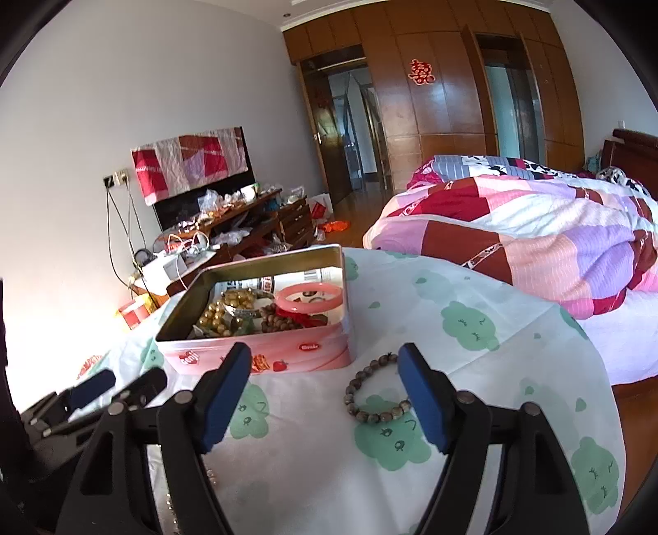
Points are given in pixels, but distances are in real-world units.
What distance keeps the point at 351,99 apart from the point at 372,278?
4.139m

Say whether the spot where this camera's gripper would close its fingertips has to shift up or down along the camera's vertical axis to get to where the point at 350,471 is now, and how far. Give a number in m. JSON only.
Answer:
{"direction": "down", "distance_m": 0.082}

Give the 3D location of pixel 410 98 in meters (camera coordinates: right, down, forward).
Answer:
(0.994, -2.038, 2.140)

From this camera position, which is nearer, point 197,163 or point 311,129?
point 197,163

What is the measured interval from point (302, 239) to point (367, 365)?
187.8 cm

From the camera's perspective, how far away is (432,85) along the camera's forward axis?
1938 mm

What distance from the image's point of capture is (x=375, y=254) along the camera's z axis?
355 mm

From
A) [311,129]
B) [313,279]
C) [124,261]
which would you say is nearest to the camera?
[313,279]

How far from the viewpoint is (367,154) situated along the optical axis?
3688 mm

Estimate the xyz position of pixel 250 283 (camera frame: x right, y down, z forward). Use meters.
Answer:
(-0.098, 0.004, 0.339)

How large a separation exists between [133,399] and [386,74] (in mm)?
3234

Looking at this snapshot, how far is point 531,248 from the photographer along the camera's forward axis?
347 mm

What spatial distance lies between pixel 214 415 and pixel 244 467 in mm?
110

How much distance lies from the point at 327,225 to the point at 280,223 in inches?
28.33

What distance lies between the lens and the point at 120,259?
1101 mm

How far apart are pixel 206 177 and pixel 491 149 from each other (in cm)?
270.3

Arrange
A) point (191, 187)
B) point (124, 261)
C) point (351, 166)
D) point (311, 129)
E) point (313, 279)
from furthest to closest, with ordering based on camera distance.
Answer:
point (351, 166) > point (311, 129) > point (191, 187) > point (124, 261) > point (313, 279)

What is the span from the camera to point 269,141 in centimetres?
214.7

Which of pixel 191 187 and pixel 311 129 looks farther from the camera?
pixel 311 129

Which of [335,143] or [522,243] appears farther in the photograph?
[335,143]

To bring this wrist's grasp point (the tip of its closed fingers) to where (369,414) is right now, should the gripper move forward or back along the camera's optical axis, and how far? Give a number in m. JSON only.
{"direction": "forward", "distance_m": 0.024}

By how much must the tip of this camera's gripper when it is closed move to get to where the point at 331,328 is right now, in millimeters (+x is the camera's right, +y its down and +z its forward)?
(7, -1, 55)

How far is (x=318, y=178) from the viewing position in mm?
2987

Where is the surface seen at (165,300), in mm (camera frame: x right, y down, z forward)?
(-755, 94, 1058)

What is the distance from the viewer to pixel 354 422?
156 millimetres

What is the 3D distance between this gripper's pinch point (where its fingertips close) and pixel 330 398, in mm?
73

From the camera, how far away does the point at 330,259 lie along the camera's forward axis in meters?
0.321
